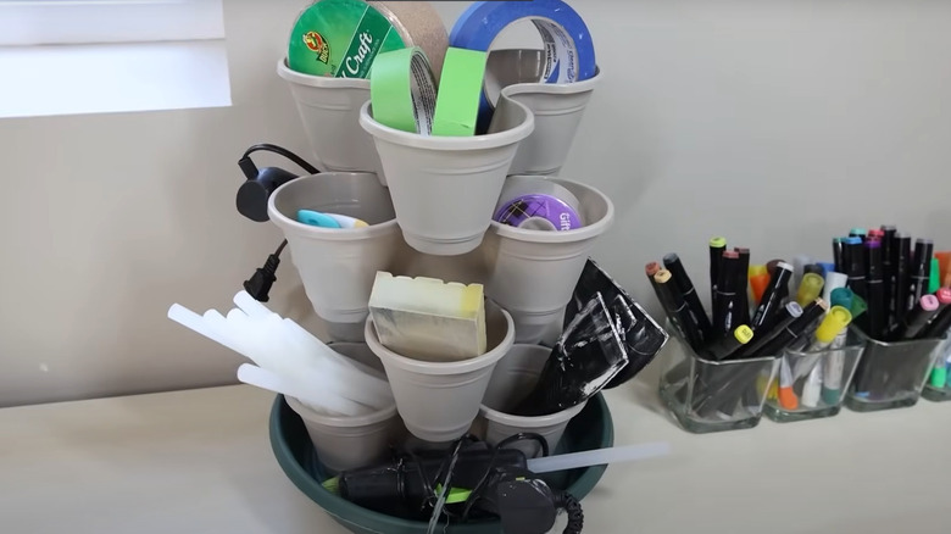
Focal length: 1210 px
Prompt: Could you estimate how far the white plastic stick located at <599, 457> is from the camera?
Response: 0.907m

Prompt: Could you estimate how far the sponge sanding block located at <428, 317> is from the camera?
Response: 0.810m

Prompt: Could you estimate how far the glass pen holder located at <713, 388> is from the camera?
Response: 1.010m

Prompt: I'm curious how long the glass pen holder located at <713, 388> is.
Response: 0.090m

